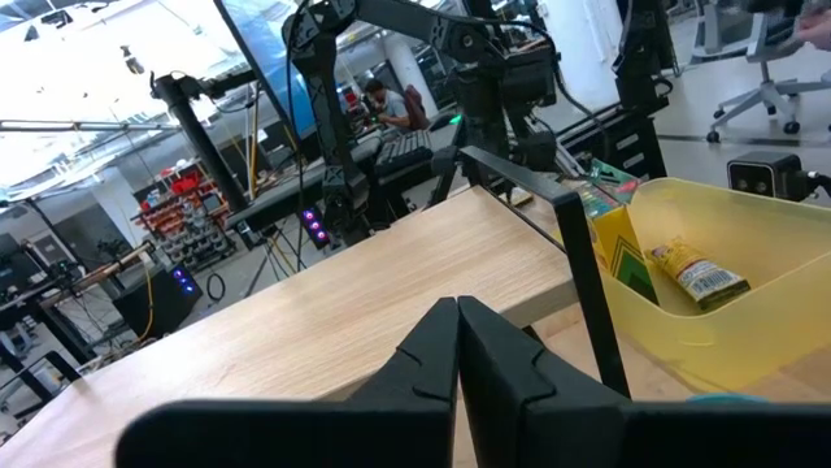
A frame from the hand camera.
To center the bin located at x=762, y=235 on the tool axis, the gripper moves 0.228 metres to the right and 0.042 metres down.
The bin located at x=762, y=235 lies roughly 0.292 metres from the fingertips.
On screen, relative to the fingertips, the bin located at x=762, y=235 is higher.
